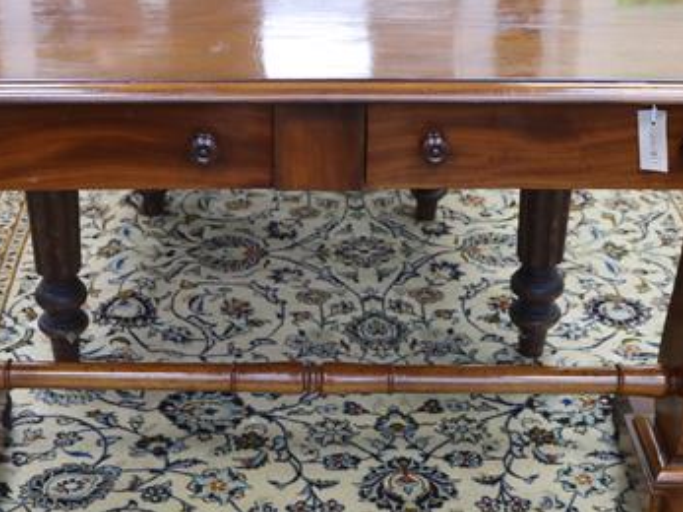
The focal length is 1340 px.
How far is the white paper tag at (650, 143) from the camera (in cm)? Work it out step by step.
Edge pixels: (652, 106), (653, 172)
True span ~ 8.2 cm
Span in pixels = sqrt((653 - 652)**2 + (172 - 106)**2) = 66 px
Distance from the camera = focal length * true span / span in pixels = 1340 * 8.2 / 66 = 166.5 cm
